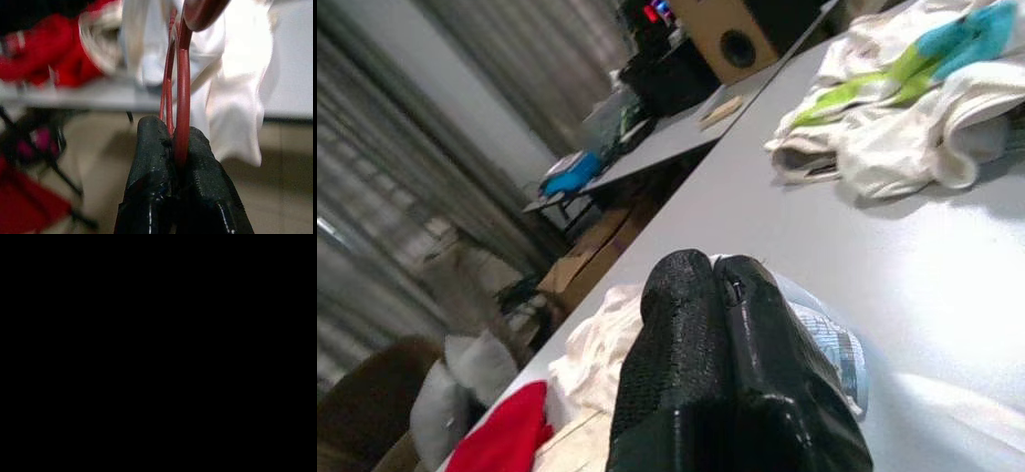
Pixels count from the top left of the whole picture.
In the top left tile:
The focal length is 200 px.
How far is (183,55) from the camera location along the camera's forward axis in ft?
0.22

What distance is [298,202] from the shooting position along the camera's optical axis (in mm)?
813

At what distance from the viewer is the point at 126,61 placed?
0.32 m

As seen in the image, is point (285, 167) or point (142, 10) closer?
point (142, 10)

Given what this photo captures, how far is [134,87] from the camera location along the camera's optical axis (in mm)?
299

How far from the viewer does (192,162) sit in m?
0.06

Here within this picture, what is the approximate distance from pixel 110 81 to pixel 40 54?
0.17 meters

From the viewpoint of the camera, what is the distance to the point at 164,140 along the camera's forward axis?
0.233 feet

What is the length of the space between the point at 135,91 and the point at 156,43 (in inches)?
3.09

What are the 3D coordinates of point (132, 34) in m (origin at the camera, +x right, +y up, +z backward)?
(-0.038, 0.127, -0.304)

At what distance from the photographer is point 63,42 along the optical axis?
1.290 ft

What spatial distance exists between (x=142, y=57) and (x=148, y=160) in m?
0.27

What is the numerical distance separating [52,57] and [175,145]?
1.371ft

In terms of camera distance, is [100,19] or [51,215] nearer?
[100,19]

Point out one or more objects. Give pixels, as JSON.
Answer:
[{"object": "thin red wire hanger", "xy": [182, 83]}]

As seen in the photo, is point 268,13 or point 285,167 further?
point 285,167

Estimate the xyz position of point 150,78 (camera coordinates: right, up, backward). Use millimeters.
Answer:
(-11, 51, -271)

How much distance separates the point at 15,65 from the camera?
384 mm
